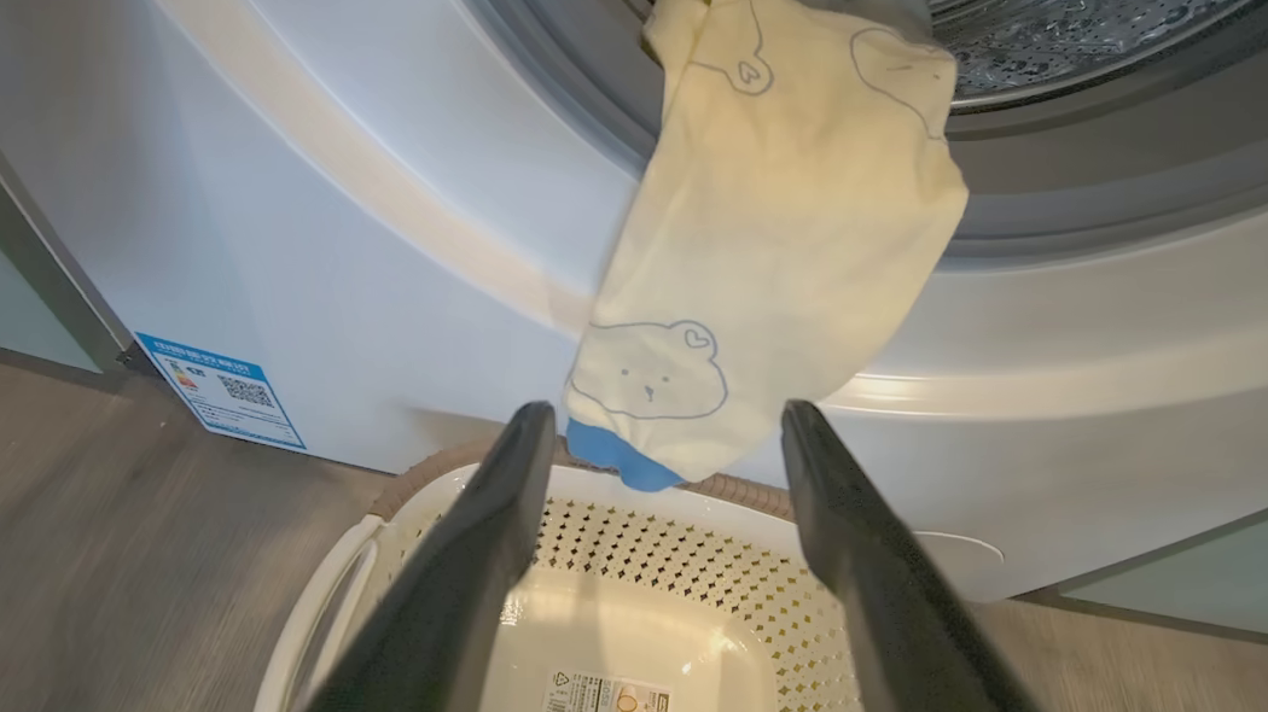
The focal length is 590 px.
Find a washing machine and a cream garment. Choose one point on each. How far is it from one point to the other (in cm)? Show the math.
Washing machine: pixel (315, 104), depth ~ 18.9 cm
Cream garment: pixel (803, 194), depth ~ 18.9 cm
Gap across the image ~ 16.0 cm
Depth gap = 18.9 - 18.9 = 0.0 cm
Straight-line distance = sqrt(gap across the image**2 + depth gap**2) = sqrt(16.0**2 + 0.0**2) = 16.0 cm
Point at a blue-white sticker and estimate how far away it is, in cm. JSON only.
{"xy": [224, 390], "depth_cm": 33.8}
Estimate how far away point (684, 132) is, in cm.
18.1
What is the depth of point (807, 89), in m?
0.203
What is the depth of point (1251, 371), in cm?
21.7
